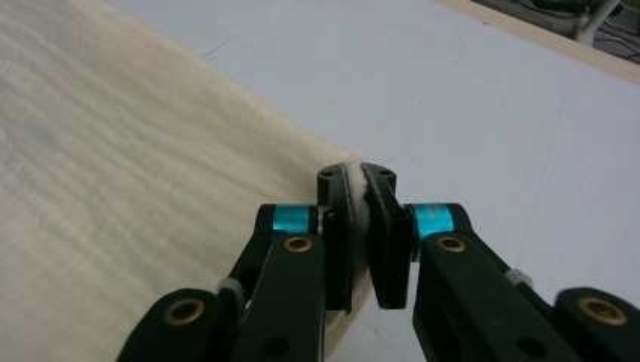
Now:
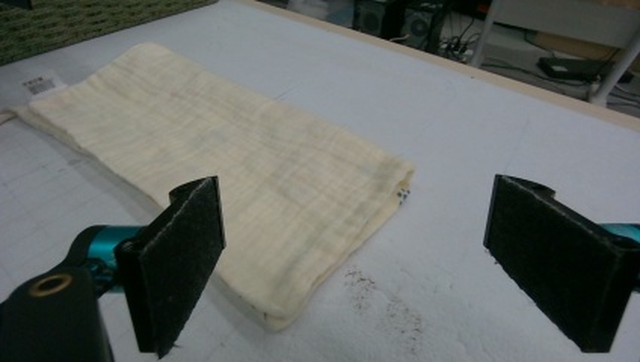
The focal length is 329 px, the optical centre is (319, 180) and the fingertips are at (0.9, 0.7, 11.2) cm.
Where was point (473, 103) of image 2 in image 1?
[488, 66]
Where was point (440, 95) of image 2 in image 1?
[443, 53]
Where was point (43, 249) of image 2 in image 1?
out of view
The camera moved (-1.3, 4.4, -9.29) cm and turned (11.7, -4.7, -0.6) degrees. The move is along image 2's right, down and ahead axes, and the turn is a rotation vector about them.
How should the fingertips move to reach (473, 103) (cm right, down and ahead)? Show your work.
In image 1: (488, 66)
Lens distortion: small
Without the rotation = (488, 66) rotated by (-11.7, 4.7, 0.6) degrees = (515, 136)
Parallax in x = 515 − 473 = 42 px
Pixels from centre = 515 − 319 = 196 px
Depth = (focal length × move right − pixels from centre × move ahead) / parallax = (329 × (-1.3) − 196 × (-9.29)) / 42 = (-427.7 − (-1820.84)) / 42 = 1393.14 / 42 = 33.2 cm
Right of the camera = (x − centre x) × depth / focal length = (473 − 319) × 33.2 / 329 = 15.5 cm
Down from the camera = (y − centre y) × depth / focal length = (103 − 180) × 33.2 / 329 = -7.8 cm
From the fingertips = (right, down, depth) − fingertips = (15.5, -7.8, 33.2) − (0.9, 0.7, 11.2) = (14.6, -8.5, 22.0) cm
Between the fingers? no
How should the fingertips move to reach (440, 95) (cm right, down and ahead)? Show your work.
In image 1: (443, 53)
Lens distortion: small
Without the rotation = (443, 53) rotated by (-11.7, 4.7, 0.6) degrees = (468, 124)
Parallax in y = 124 − 95 = 29 px
Pixels from centre = 124 − 180 = -56 px
Depth = (focal length × move down − pixels from centre × move ahead) / parallax = (329 × 4.4 − (-56) × (-9.29)) / 29 = (1447.6 − 520.24) / 29 = 927.36 / 29 = 32.0 cm
Right of the camera = (x − centre x) × depth / focal length = (440 − 319) × 32.0 / 329 = 11.8 cm
Down from the camera = (y − centre y) × depth / focal length = (95 − 180) × 32.0 / 329 = -8.3 cm
From the fingertips = (right, down, depth) − fingertips = (11.8, -8.3, 32.0) − (0.9, 0.7, 11.2) = (10.9, -9.0, 20.8) cm
Between the fingers? no
